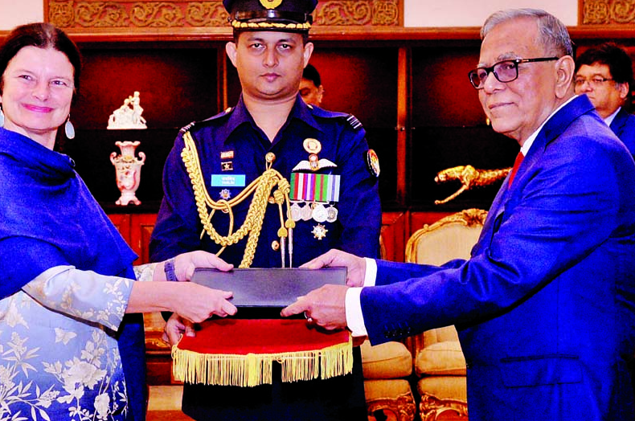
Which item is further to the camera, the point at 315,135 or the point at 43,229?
the point at 315,135

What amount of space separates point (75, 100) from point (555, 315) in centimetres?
128

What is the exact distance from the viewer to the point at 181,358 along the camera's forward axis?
1.86 metres

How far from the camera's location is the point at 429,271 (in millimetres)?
2221

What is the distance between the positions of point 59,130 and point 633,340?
4.77 feet

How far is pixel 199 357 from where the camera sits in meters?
1.83

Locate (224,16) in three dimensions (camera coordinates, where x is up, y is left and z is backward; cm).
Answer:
(112, 54, -482)

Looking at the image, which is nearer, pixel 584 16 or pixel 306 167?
pixel 306 167

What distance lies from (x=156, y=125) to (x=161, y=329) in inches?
55.2

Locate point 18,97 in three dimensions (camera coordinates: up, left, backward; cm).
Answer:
(26, 69, -193)

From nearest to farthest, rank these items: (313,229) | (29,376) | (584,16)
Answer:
(29,376) < (313,229) < (584,16)

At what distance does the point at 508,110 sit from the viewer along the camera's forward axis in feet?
6.29

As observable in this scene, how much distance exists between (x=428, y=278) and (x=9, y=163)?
3.14 ft

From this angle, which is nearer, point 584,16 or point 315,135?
point 315,135

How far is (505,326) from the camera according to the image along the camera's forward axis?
1.76 meters

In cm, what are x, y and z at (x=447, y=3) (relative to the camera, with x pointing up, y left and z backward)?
(122, -77, -495)

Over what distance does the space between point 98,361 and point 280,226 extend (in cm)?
64

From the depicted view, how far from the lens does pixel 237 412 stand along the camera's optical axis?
2.12 metres

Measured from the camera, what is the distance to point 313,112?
7.86 ft

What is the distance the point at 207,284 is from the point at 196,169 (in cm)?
49

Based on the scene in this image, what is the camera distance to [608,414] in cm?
170

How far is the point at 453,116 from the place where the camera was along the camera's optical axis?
5.20 m

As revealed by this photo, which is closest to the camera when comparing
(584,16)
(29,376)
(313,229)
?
(29,376)
